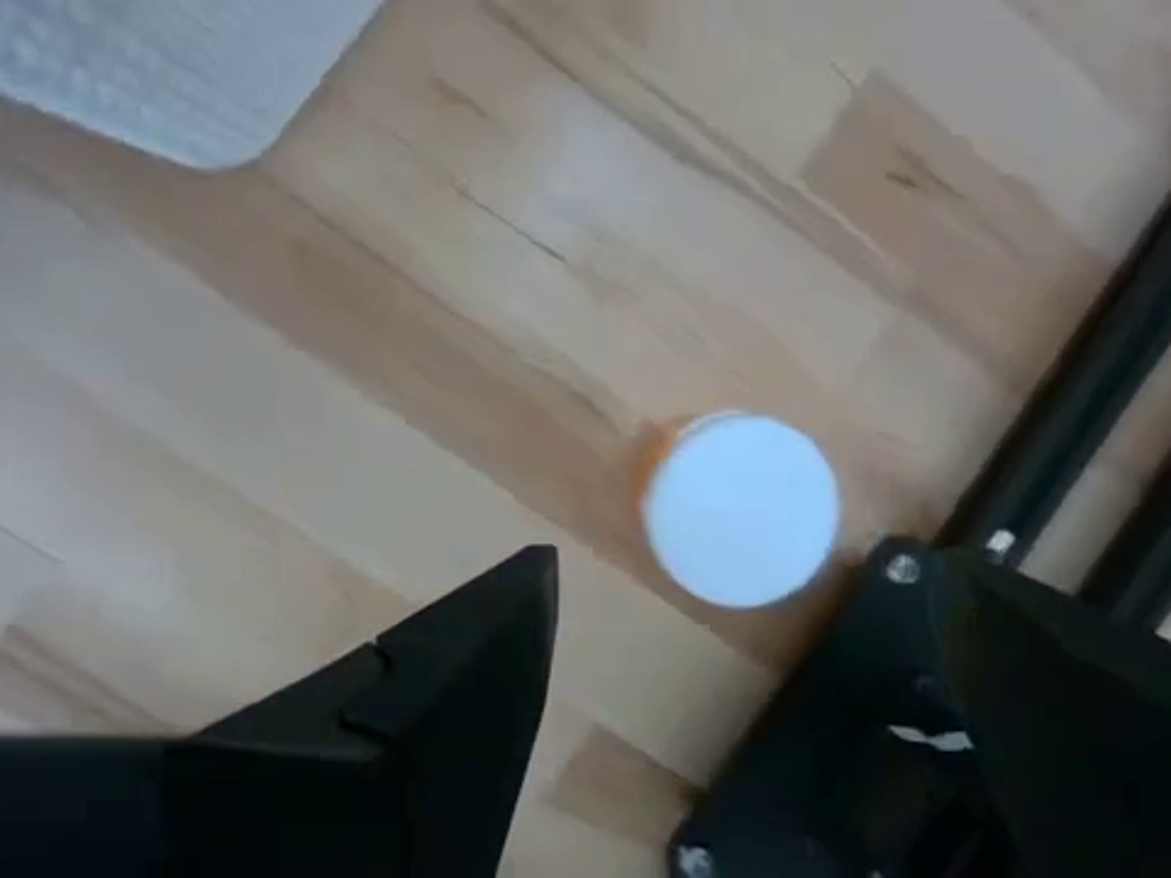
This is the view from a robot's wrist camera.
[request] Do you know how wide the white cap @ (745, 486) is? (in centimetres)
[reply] 5
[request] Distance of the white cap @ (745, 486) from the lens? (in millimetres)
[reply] 186
